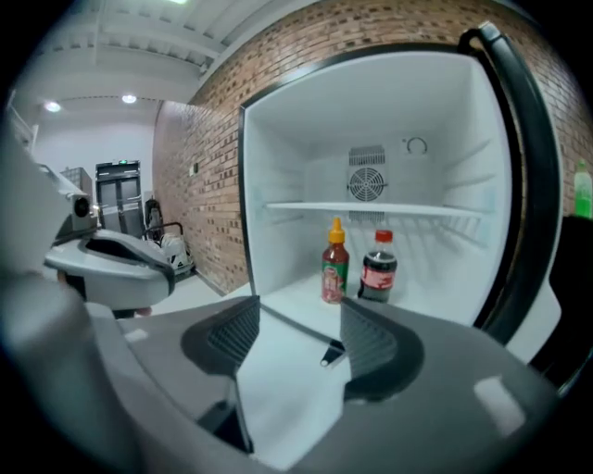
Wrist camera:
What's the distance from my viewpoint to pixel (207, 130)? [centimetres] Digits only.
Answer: 98.8
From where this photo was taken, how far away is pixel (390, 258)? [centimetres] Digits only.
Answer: 20.3
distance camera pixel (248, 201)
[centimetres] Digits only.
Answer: 25.3
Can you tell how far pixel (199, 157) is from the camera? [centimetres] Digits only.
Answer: 113.0
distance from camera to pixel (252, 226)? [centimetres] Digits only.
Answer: 26.7
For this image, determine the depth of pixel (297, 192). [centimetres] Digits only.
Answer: 37.3
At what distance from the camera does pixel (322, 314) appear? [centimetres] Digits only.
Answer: 25.2
